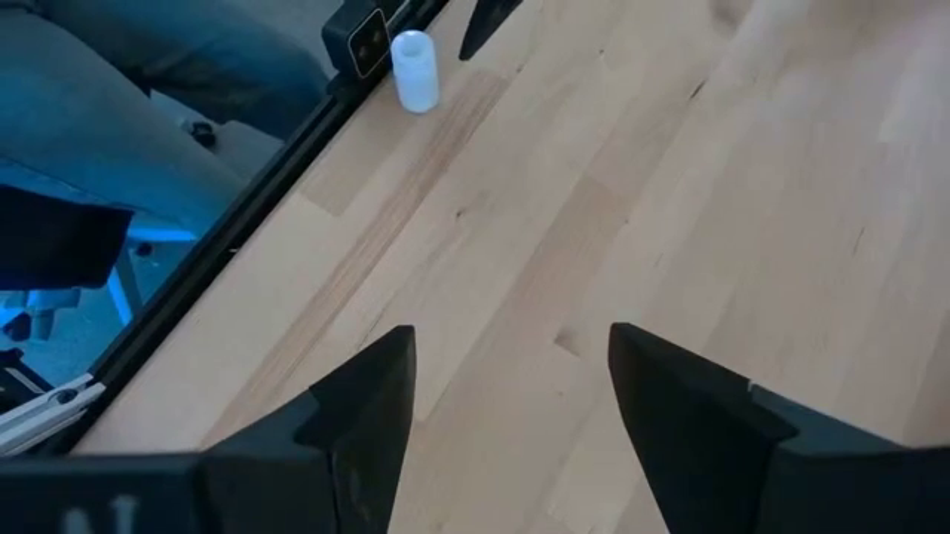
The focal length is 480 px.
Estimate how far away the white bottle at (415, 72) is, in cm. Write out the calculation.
True size ~ 6.5 cm
Edges: (409, 30), (421, 112)
Size in the image = sqrt((421 - 409)**2 + (112 - 30)**2) = 83 px
Distance from the camera = focal length * true size / size in the image = 480 * 6.5 / 83 = 37.6 cm
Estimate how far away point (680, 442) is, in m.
0.081
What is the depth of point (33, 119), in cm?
58.3
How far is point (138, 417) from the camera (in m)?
0.338
